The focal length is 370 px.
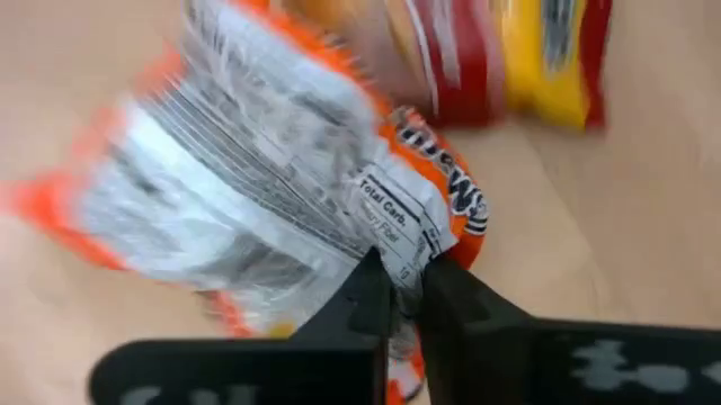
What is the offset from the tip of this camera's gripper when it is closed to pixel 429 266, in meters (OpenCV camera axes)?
(0.006, -0.004, -0.022)

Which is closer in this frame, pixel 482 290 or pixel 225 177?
pixel 482 290

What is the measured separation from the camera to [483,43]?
112 mm

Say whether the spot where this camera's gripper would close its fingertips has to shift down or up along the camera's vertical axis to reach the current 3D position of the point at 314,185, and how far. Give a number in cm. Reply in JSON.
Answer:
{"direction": "up", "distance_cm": 2.4}

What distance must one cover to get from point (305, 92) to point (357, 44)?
0.034 meters

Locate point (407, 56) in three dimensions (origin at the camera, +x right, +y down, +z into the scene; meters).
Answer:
(0.016, -0.050, 0.123)

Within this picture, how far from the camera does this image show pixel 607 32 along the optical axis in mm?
124

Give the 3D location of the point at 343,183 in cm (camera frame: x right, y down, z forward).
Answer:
(-0.5, -0.6, 10.8)

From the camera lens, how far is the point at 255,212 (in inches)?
4.56

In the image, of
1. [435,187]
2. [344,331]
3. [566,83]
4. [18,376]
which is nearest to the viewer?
[344,331]

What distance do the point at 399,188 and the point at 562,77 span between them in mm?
71

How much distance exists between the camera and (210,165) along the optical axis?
0.381ft

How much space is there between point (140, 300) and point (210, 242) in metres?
0.068

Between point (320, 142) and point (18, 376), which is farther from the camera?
point (18, 376)

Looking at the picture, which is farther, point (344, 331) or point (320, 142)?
point (320, 142)

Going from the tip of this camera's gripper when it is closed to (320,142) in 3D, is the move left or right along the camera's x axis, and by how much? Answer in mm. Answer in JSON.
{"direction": "left", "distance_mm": 23}

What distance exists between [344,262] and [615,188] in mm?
103

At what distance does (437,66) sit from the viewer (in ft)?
0.389

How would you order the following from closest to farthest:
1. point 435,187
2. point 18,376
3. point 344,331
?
point 344,331, point 435,187, point 18,376

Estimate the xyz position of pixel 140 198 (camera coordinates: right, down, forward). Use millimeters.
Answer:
(-73, -2, 120)

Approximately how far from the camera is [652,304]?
5.37 inches

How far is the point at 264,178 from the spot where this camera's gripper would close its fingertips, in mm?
49

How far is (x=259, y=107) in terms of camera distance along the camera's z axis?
0.373ft

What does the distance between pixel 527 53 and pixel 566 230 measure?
0.217 feet

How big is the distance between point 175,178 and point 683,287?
7.29 inches

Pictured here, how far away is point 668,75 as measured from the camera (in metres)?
0.127

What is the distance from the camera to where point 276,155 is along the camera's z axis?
114 millimetres
